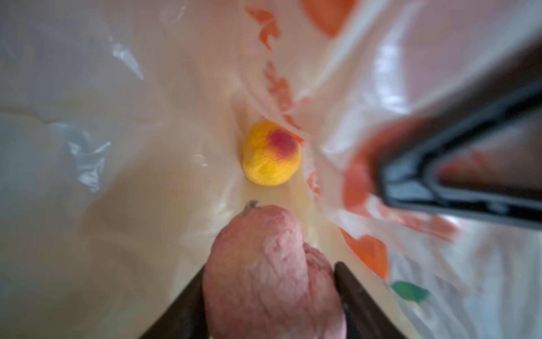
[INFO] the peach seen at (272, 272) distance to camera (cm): 7.1
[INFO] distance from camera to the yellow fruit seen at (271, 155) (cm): 19.9
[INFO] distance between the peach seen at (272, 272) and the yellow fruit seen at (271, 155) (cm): 13.7
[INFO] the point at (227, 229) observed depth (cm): 8.5
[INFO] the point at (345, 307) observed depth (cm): 8.1
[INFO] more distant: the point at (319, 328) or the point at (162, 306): point at (162, 306)
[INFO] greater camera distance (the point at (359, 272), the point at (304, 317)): point at (359, 272)
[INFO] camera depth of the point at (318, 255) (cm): 8.7
